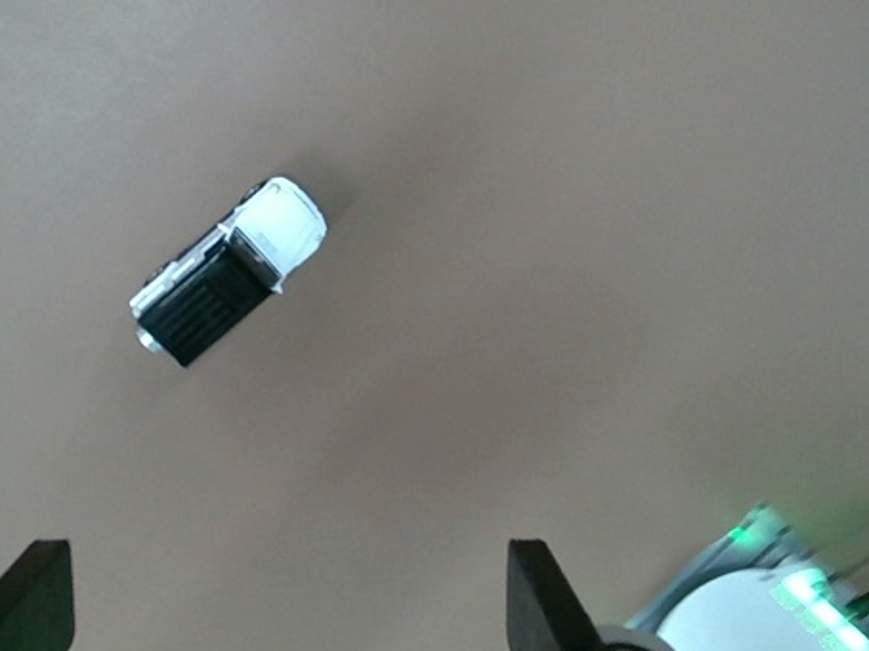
- TCP approach offset of the jeep seen at x=230, y=273: 270 millimetres
- the jeep seen at x=230, y=273 lateral side relative to the gripper: Left
- up/down move to align with the jeep seen at x=230, y=273 (tool frame): Up 40 millimetres
